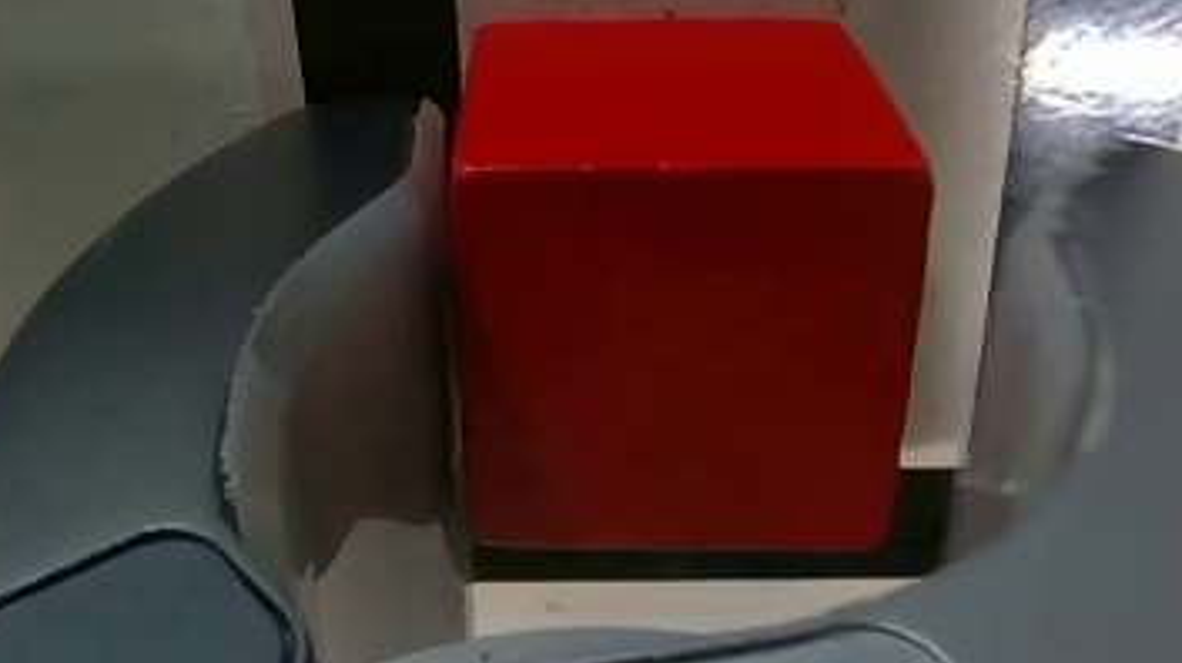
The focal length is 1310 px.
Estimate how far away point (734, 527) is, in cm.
11.6
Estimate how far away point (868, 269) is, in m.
0.107
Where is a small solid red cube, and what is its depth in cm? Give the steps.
Pixel: (688, 219)
Edge pixels: (457, 286), (922, 286)
Size in pixels = 922 - 457 = 465 px
Actual size ≈ 3.8 cm
Distance from the camera = focal length * actual size / size in pixels = 1310 * 3.8 / 465 = 10.7 cm
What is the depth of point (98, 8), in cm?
14.7
